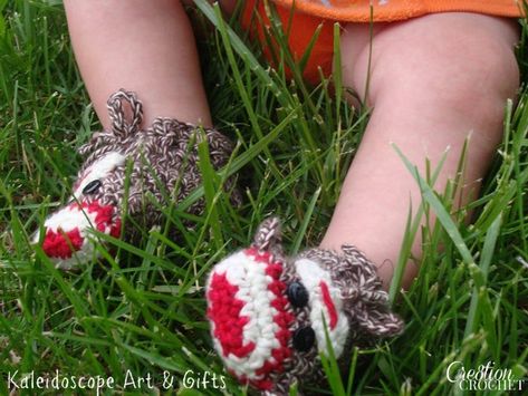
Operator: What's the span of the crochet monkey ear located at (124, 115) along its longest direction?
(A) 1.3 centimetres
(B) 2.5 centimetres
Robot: B
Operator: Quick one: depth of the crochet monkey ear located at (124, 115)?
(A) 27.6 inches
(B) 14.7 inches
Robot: A
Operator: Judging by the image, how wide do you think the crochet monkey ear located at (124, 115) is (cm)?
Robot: 1.7 centimetres
